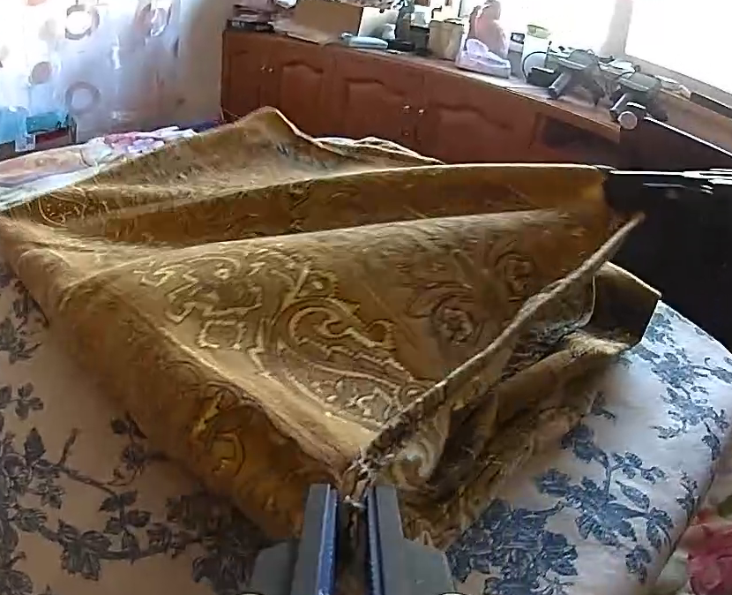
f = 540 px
- golden-brown patterned cloth position in the image: (x=291, y=304)
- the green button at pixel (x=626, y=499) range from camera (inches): no green button in view
- range point (x=676, y=320) to point (x=384, y=297) (inches): 10.6
- point (x=223, y=523) ↔ point (x=362, y=267) distance (inches): 4.2
